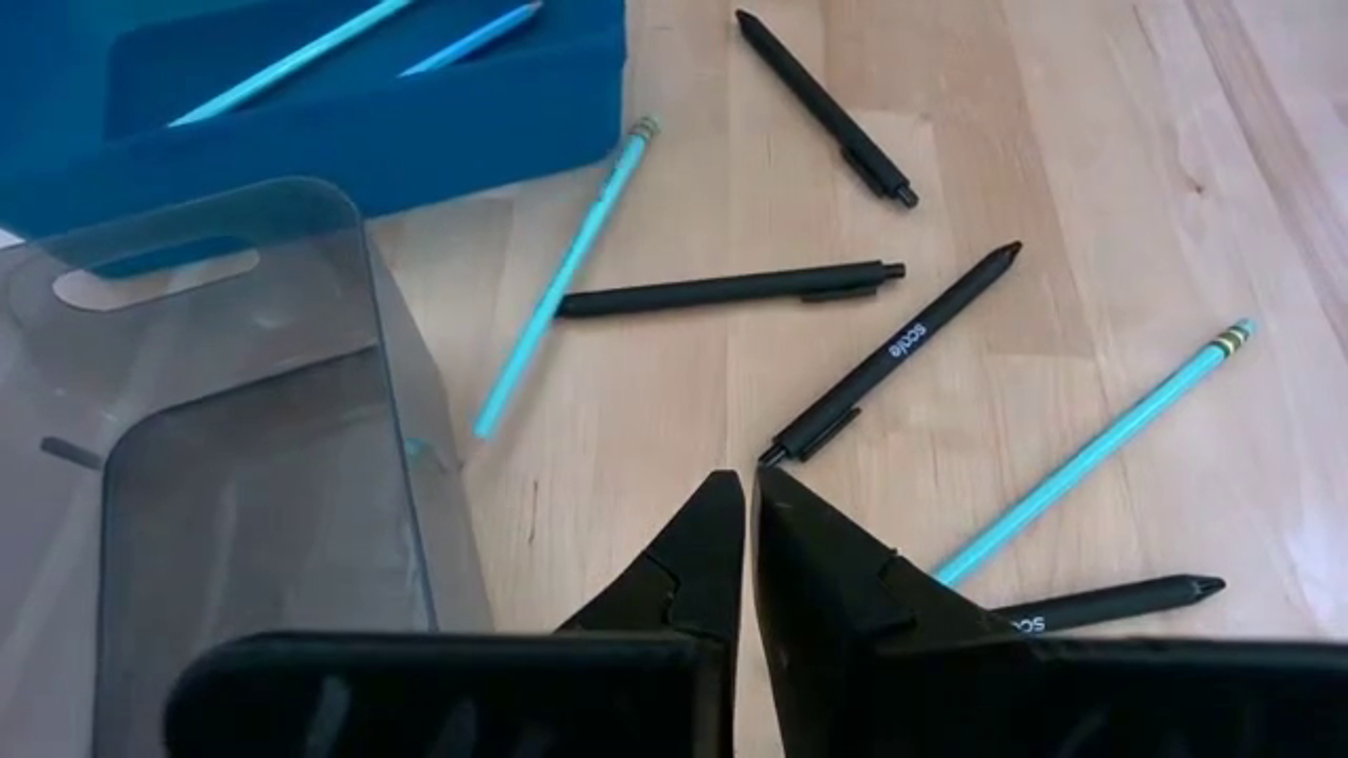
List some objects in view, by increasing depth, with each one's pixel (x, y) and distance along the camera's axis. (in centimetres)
1. black pen: [1127, 601], 21.3 cm
2. black pen: [837, 409], 24.5 cm
3. clear gray plastic bin: [264, 441], 25.0 cm
4. black pen: [826, 283], 27.2 cm
5. black pen: [860, 152], 30.0 cm
6. blue pen: [645, 129], 31.5 cm
7. blue plastic bin: [89, 89], 32.4 cm
8. light blue pencil: [249, 87], 32.7 cm

